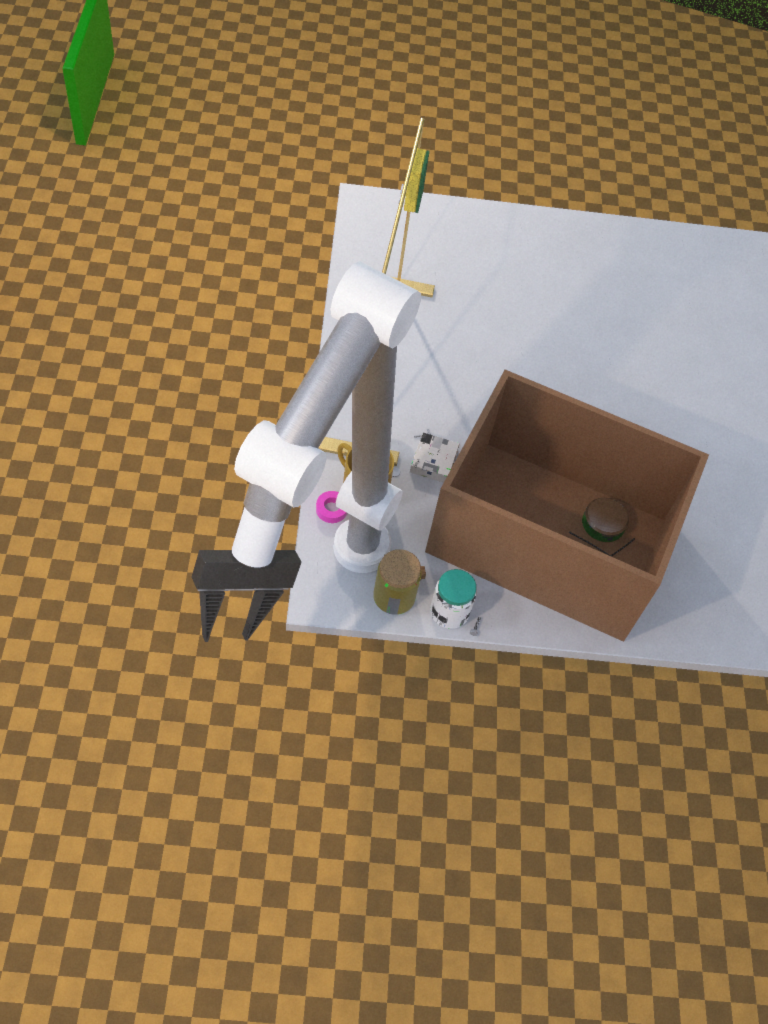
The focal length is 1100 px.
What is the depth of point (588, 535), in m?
2.113
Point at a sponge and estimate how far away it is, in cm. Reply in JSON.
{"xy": [416, 181], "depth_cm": 200.2}
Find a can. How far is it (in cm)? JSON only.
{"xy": [605, 519], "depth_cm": 209.5}
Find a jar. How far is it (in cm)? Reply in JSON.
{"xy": [453, 598], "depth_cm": 189.9}
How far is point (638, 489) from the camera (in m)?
2.111
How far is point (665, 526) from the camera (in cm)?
205.2
